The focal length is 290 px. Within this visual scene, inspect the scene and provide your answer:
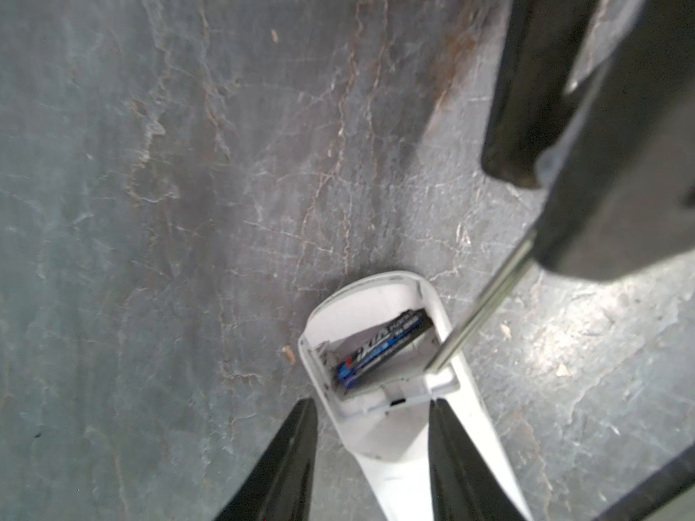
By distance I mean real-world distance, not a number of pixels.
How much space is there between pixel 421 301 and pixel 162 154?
12.5 cm

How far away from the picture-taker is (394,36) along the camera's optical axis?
9.6 cm

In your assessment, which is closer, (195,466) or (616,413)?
(616,413)

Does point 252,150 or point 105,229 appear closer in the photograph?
point 252,150

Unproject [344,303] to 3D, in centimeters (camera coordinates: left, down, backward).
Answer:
(0.1, 1.5, -10.9)

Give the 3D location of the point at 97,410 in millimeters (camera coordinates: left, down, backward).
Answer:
(144, 81, -183)

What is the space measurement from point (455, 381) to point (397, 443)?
31mm

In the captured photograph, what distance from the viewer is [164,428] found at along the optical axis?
6.75 inches

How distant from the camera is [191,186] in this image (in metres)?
0.132

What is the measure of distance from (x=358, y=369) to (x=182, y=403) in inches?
4.28

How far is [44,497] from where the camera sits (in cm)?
22.0

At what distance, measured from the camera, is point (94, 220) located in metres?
0.151

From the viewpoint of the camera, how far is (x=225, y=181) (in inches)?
4.98

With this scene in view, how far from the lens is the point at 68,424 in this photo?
19.4cm

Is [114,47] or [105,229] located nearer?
[114,47]

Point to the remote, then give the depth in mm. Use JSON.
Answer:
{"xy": [394, 442], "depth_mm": 106}

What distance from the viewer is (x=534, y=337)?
0.104 metres

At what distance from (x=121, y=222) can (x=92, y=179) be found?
0.023 m
